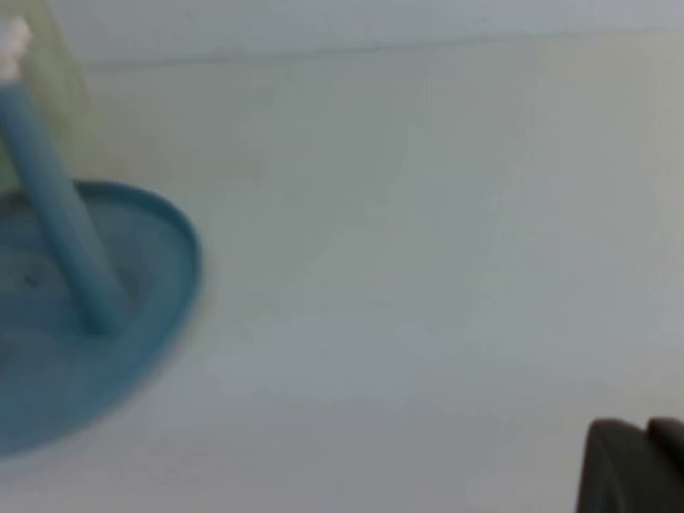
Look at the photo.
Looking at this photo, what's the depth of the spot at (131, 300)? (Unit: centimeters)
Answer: 38.1
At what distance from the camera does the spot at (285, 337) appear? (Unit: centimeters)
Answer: 34.9
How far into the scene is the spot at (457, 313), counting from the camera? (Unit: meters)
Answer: 0.352
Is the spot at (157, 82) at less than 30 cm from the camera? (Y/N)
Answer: N
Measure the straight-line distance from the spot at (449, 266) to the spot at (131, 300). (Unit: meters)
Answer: 0.158
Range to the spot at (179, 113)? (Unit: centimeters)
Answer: 49.9
